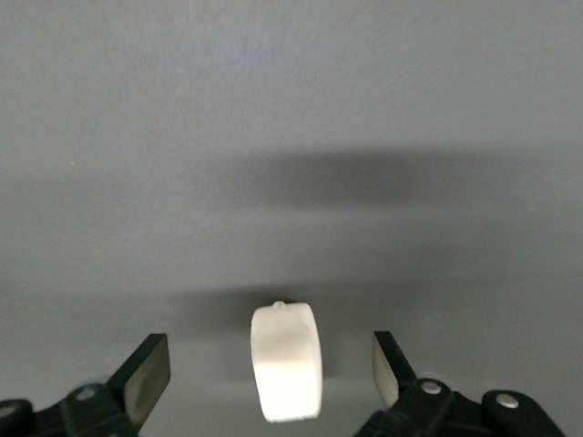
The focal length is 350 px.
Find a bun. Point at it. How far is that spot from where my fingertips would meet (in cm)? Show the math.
Where the fingertips would meet: pixel (272, 355), depth: about 16.4 cm
Bun: pixel (287, 362), depth: about 17.7 cm
Ahead = object depth - fingertip depth = 17.7 - 16.4 = 1.3 cm
Right of the fingertips: about 0.7 cm
Down from the fingertips: about 0.9 cm
Distance = sqrt(ahead^2 + right^2 + down^2) = sqrt(1.3^2 + 0.7^2 + 0.9^2) = 1.7 cm
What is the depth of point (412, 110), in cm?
17.4
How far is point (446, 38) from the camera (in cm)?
16.3
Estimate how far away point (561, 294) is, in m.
0.21
